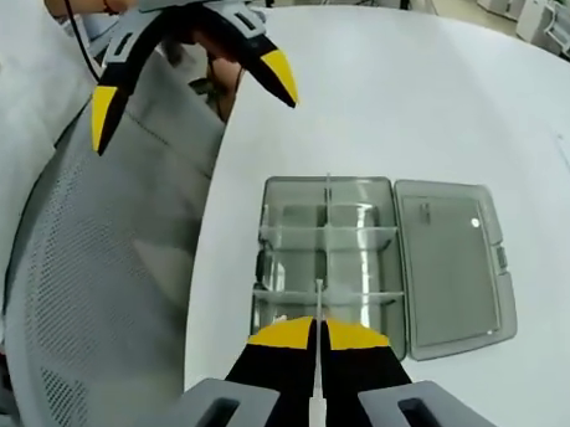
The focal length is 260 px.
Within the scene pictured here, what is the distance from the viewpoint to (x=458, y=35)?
44.0cm

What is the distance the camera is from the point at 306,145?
0.316 meters

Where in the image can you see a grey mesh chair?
(96, 309)

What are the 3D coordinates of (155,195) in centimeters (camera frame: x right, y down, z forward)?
(-14.8, -1.9, 27.3)

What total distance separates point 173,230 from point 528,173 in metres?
0.480

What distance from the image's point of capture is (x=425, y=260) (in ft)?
0.673

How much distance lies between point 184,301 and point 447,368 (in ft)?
0.899

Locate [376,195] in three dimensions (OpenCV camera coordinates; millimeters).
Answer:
(88, -17, 241)

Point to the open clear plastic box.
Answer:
(294,258)

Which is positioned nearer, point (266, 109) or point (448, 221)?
point (448, 221)

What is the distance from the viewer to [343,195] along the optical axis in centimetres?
25.4

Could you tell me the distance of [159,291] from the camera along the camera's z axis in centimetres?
24.3

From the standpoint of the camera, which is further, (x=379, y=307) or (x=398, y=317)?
(x=379, y=307)

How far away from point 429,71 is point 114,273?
1.791ft

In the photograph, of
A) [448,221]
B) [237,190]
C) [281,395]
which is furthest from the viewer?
[237,190]

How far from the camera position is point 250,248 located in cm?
26.4

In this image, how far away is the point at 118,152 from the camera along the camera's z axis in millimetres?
235

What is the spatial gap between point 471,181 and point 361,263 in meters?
0.177

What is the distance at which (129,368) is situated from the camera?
18.0cm

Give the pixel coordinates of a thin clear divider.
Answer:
(333, 210)
